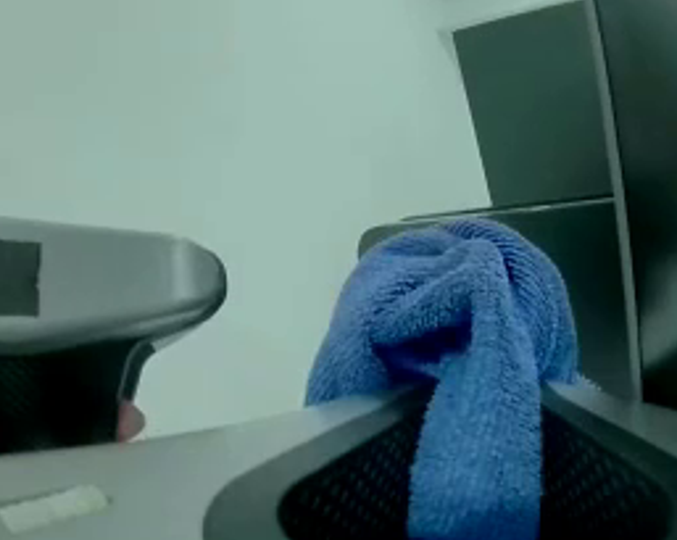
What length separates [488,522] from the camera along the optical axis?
0.080 metres

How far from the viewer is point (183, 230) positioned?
1074mm

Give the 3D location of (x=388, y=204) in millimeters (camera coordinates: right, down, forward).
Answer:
(220, -299, 1827)

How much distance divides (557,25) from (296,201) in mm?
1143

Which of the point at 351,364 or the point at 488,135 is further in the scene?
the point at 488,135

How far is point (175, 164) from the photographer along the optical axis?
105.6 centimetres

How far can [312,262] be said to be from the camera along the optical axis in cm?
142.5

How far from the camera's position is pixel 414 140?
207.7cm

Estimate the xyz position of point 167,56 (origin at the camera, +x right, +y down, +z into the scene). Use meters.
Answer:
(-0.494, -0.537, 1.019)

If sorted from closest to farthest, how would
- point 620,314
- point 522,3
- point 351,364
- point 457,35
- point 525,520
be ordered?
point 525,520 < point 351,364 < point 620,314 < point 457,35 < point 522,3

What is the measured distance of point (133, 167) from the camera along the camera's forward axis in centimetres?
96.9

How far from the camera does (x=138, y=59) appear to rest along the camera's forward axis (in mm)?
956

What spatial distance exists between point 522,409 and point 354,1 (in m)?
2.079

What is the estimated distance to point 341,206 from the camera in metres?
1.567

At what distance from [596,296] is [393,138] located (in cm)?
183.4

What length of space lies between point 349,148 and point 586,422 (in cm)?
164.3

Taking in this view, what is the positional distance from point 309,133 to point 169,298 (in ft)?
4.652

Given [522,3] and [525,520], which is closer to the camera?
[525,520]

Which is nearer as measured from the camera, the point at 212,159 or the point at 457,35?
the point at 457,35

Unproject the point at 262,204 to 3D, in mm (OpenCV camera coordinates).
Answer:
(-239, -197, 1279)

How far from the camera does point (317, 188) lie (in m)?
1.469

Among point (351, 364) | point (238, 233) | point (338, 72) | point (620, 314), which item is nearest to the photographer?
point (351, 364)

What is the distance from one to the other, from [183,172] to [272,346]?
0.547 meters
